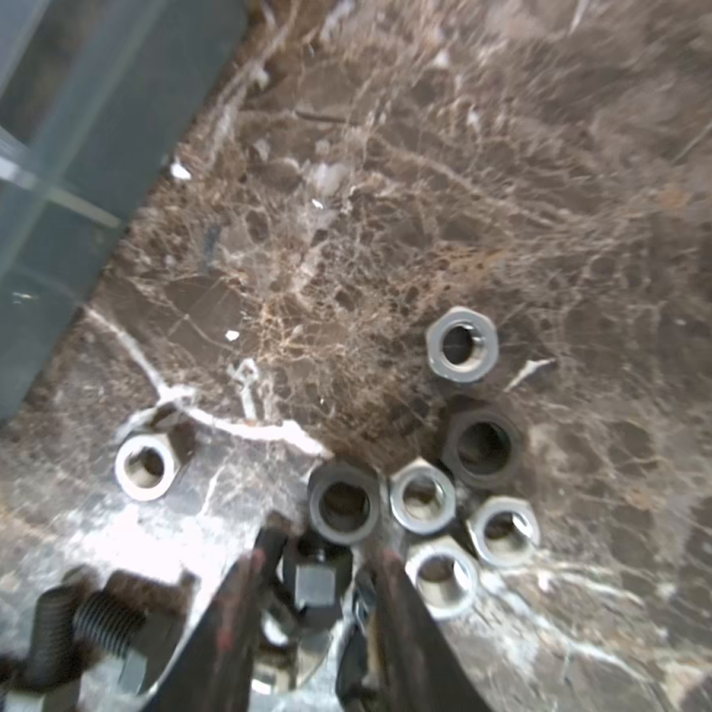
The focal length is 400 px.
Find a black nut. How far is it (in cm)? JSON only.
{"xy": [484, 446], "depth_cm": 13.0}
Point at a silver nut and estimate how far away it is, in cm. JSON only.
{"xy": [472, 332], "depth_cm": 13.0}
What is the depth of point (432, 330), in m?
0.127
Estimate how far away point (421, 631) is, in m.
0.070
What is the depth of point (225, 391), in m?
0.143
